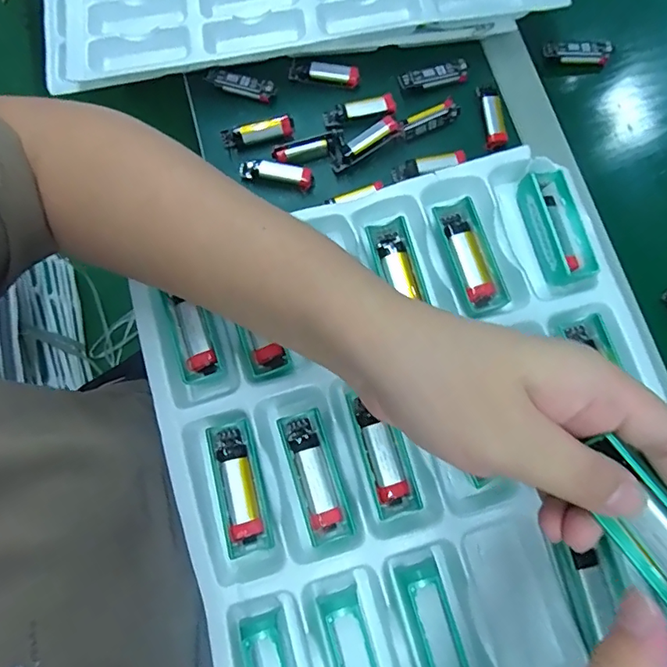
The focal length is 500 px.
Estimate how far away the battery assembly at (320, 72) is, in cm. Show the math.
Edges: (289, 69), (359, 77)
Physical size ≈ 6.9 cm
Apparent size = √((359 − 289)² + (77 − 69)²) = 70 px
Depth = focal length × physical size ÷ apparent size = 500 × 6.9 ÷ 70 = 49.3 cm
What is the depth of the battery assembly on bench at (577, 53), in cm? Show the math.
Edges: (542, 53), (612, 53)
Physical size ≈ 6.9 cm
Apparent size = 612 − 542 = 70 px
Depth = focal length × physical size ÷ apparent size = 500 × 6.9 ÷ 70 = 49.3 cm
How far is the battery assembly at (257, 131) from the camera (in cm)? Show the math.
Edges: (223, 142), (293, 125)
Physical size ≈ 6.8 cm
Apparent size = √((293 − 223)² + (142 − 125)²) = 72 px
Depth = focal length × physical size ÷ apparent size = 500 × 6.8 ÷ 72 = 47.2 cm
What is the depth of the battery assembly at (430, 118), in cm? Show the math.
Edges: (402, 134), (459, 106)
Physical size ≈ 5.9 cm
Apparent size = √((459 − 402)² + (134 − 106)²) = 64 px
Depth = focal length × physical size ÷ apparent size = 500 × 5.9 ÷ 64 = 46.1 cm
